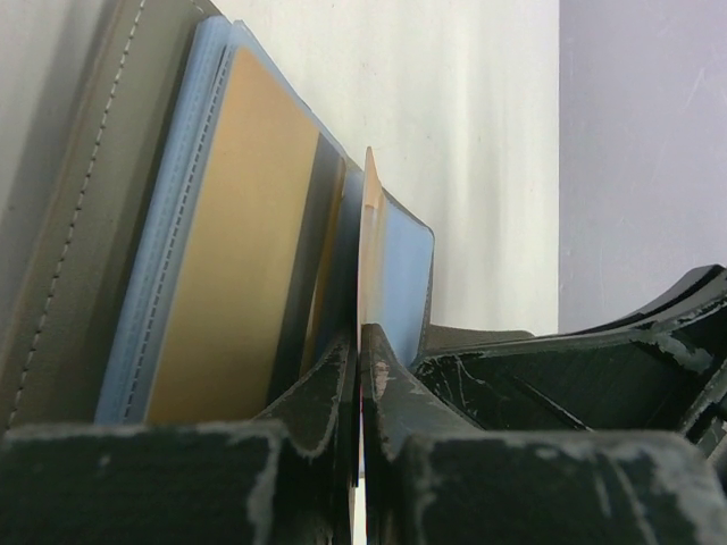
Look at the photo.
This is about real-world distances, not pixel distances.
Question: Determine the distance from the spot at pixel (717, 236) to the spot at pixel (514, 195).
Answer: I get 29.8 centimetres.

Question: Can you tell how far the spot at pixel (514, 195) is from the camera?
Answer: 36.9 centimetres or so.

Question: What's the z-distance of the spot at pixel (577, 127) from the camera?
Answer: Somewhere near 57.7 centimetres.

